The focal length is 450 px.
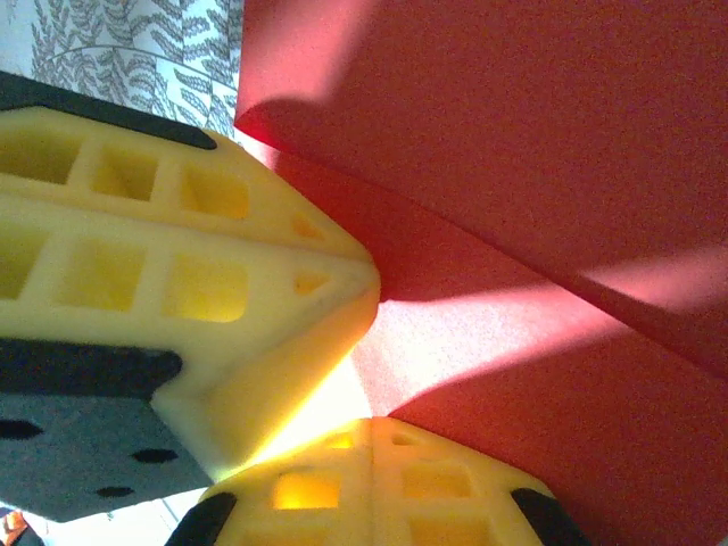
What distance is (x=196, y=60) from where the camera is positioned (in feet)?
0.332

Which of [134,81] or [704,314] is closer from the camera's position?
[704,314]

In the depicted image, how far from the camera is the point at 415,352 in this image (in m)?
0.079

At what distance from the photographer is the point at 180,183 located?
0.067 m

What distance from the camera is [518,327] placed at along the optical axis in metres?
0.064

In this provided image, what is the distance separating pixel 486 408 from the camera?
71mm

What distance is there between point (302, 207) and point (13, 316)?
4.2cm

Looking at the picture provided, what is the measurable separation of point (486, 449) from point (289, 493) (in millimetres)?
33

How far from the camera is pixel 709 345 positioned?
1.98 inches

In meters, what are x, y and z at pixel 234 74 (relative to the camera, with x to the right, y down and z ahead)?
(-0.028, -0.042, 0.093)

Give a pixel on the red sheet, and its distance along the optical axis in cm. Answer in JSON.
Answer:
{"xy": [546, 137], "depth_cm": 5.6}

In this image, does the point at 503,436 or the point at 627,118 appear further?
the point at 503,436

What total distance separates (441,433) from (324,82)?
0.065 m

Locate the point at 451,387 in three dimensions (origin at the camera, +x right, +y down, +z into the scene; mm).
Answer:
(14, 19, 75)

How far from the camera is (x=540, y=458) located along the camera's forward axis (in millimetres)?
67

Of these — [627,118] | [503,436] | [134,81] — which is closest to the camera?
[627,118]

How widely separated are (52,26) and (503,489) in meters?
0.189

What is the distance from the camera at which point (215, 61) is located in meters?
0.097
